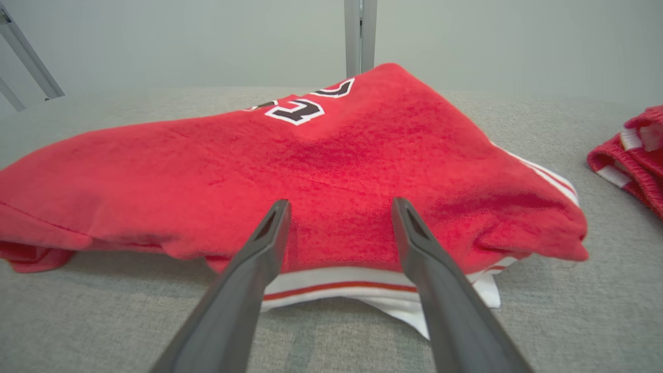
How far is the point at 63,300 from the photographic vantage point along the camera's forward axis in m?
0.160

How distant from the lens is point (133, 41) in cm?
62.1

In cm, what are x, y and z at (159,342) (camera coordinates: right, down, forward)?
(-9.0, 8.3, 13.0)

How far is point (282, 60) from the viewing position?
603 mm

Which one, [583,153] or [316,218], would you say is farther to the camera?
[583,153]

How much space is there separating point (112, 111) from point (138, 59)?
1.348 feet

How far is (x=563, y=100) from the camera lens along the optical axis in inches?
12.25

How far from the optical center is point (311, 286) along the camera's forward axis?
5.20 inches

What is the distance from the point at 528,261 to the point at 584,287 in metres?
0.030

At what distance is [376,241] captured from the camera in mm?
125

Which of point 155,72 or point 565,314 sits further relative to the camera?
point 155,72

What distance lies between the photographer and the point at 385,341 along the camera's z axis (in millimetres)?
128

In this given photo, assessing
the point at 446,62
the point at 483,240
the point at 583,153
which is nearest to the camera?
the point at 483,240

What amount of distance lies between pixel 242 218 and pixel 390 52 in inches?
21.84

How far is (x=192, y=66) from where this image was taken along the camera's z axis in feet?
2.124

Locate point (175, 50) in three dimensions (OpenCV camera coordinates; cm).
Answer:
(-38.6, -33.8, 62.2)

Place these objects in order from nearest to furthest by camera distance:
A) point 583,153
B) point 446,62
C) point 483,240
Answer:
point 483,240, point 583,153, point 446,62

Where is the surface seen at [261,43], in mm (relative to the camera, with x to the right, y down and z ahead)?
(-157, -329, 581)

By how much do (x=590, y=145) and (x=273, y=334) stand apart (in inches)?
12.55

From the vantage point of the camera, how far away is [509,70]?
540 mm

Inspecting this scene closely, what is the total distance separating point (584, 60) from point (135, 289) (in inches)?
31.71

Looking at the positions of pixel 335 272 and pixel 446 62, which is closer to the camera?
pixel 335 272

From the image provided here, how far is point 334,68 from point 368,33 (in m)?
0.105
